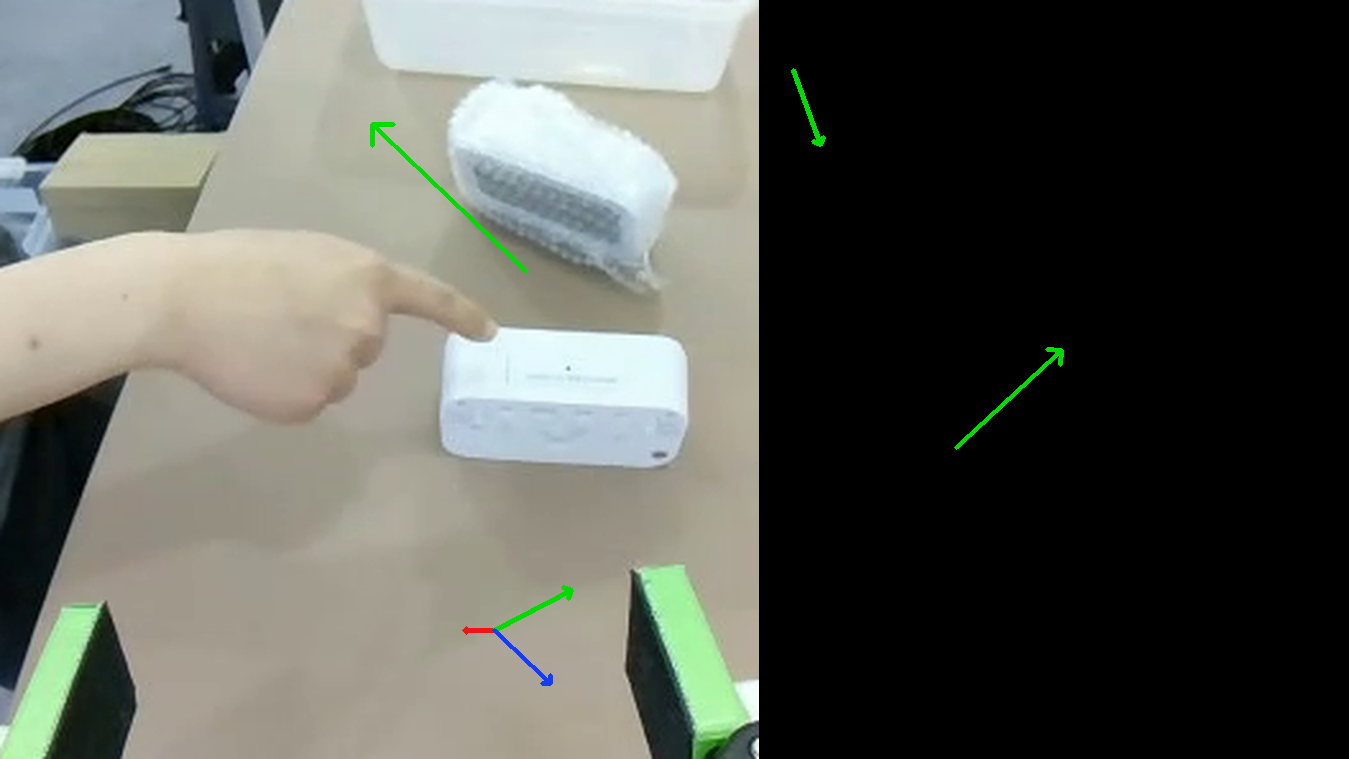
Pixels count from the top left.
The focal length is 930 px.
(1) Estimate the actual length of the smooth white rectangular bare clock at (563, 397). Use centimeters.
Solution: 13.1
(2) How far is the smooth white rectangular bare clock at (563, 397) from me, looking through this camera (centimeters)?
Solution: 47.9
